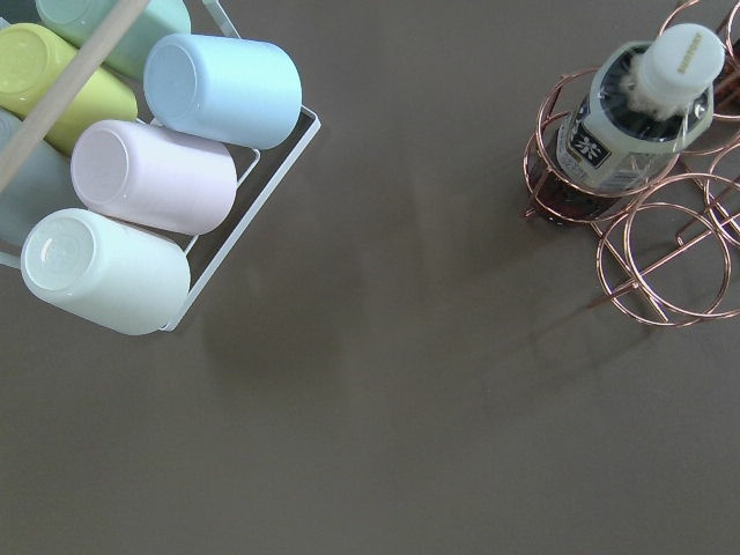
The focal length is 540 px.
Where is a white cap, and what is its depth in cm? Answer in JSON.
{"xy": [685, 60], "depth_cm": 22.8}
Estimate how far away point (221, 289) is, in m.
0.47
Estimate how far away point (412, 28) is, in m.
0.49
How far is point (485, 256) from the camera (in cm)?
44.2
